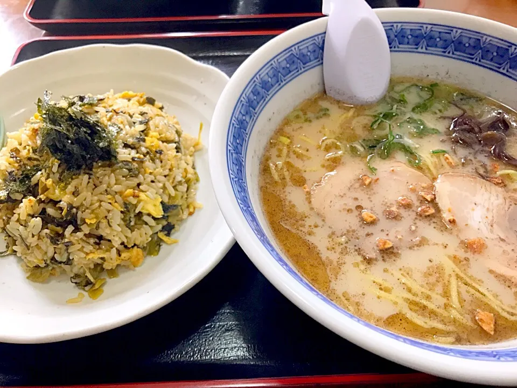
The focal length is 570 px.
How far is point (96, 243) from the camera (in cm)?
37.1
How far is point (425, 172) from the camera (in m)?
0.331
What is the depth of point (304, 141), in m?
0.339
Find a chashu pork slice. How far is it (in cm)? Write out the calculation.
Position in the image: (373, 205)
Opposite edges: (311, 201), (433, 209)
Size in the image = sqrt((433 - 311)^2 + (209 - 201)^2) = 122 px
Actual size ≈ 6.8 cm
Depth = focal length * actual size / size in the image = 570 * 6.8 / 122 = 31.8 cm
